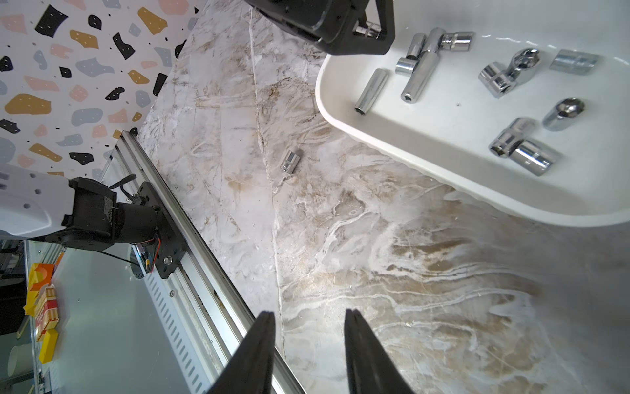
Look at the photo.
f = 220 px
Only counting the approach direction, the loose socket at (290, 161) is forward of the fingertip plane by 0.216 metres.
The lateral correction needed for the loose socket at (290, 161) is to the left.
